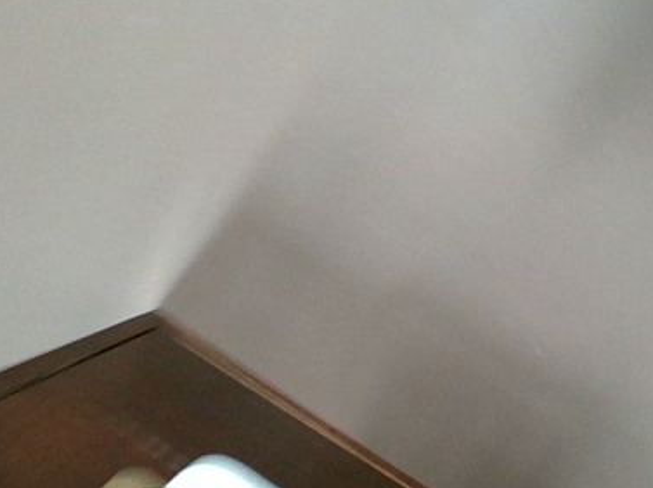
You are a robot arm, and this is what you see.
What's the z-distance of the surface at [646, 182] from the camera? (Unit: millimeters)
Around 343 millimeters.
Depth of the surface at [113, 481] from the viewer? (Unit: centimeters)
The camera is 26.5 centimeters from the surface at [113, 481].
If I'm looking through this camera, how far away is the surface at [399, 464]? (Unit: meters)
About 0.401 meters from the camera.
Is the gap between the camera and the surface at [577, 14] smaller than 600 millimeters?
yes
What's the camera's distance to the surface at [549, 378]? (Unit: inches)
14.5 inches, roughly.
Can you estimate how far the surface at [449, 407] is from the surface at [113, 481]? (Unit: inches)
Around 7.8 inches.
